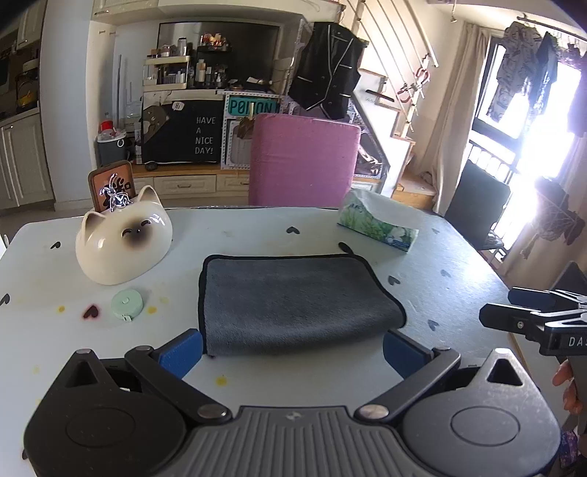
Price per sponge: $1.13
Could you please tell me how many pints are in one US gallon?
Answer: Eight pints
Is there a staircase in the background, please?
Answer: Yes, there is a staircase in the background.
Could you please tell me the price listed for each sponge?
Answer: $1.13 per sponge
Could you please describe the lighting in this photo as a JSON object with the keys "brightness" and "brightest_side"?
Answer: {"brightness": "bright", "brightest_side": "right"}
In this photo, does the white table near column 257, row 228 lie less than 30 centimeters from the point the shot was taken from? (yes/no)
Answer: no
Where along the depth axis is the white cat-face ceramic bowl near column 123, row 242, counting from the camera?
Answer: Roughly 33.8 centimeters.
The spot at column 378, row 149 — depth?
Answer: 203.6 centimeters.
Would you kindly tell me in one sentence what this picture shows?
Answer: A black gripper faces a white table holding a dark grey cloth, a cat-shaped object and a patterned box, with a home interior and a staircase behind it.
